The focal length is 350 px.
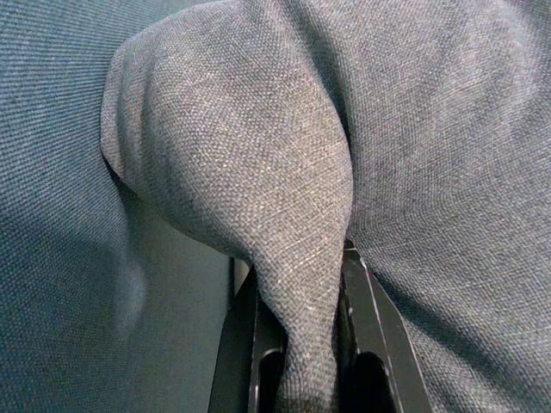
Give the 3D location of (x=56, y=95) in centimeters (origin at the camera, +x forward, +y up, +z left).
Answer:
(12.6, 4.0, 8.0)

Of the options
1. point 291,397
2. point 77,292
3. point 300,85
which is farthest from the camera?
point 77,292

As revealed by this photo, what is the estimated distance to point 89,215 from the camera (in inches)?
5.53

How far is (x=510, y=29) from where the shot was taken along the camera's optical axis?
104 millimetres

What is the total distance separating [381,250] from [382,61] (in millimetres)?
52

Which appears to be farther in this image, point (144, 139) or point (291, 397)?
point (144, 139)

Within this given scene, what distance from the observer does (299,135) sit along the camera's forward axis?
80 millimetres

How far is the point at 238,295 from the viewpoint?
0.073m

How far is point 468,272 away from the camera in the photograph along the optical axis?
0.088m

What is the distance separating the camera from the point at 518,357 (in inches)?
2.99

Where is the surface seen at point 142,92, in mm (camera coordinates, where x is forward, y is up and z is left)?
(104, 34, 40)

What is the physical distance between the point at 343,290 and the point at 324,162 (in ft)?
0.094

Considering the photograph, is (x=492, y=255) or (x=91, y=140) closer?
(x=492, y=255)

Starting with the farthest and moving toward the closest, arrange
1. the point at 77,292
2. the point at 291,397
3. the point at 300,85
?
the point at 77,292 → the point at 300,85 → the point at 291,397

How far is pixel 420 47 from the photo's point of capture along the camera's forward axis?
97mm

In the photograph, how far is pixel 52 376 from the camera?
12.8 centimetres

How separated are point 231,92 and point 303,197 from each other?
3.3 centimetres

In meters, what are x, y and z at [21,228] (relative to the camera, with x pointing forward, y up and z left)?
(0.113, -0.007, 0.083)

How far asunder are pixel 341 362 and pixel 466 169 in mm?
62

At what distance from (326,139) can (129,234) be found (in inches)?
4.94

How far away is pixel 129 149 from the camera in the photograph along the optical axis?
0.119 meters

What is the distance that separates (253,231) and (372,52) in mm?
61
